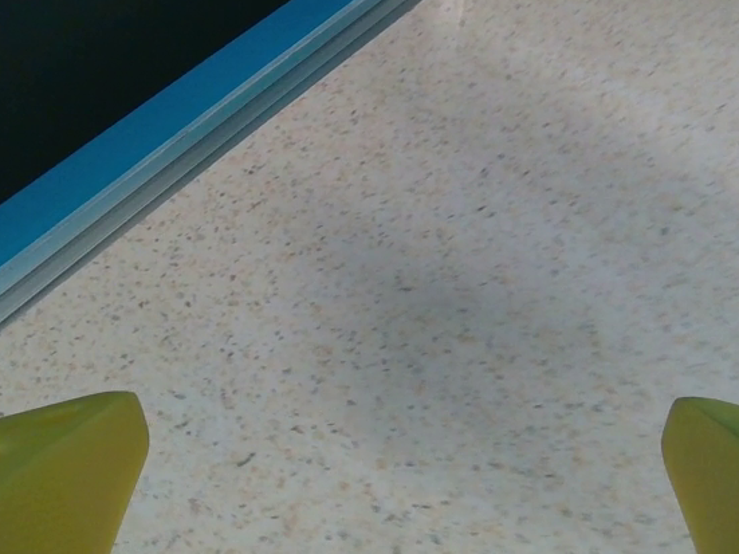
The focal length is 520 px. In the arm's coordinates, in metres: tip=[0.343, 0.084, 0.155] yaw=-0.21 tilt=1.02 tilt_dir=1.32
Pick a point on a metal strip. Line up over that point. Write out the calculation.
Metal strip: pixel (195, 126)
Where the gripper would land: (379, 494)
Error right in the image ≈ -0.117 m
Error up in the image ≈ 0.199 m
Image right, in the arm's axes = (cos(yaw), sin(yaw)) = (cos(-0.21), sin(-0.21)) = (0.978, -0.208)
Image up, in the arm's axes = (-sin(yaw), cos(yaw)) = (0.208, 0.978)
Move = error right × image right + error up × image up = -0.117 × (0.978, -0.208) + 0.199 × (0.208, 0.978) = (-0.073, 0.219) m
Goal = tip + move = (0.343, 0.084) + (-0.073, 0.219) = (0.270, 0.303) m
Distance to move = √((-0.073)² + 0.219²) = 0.231 m
Lined up before moving (within 0.02 m)? 0.231 ≥ 0.02, so no
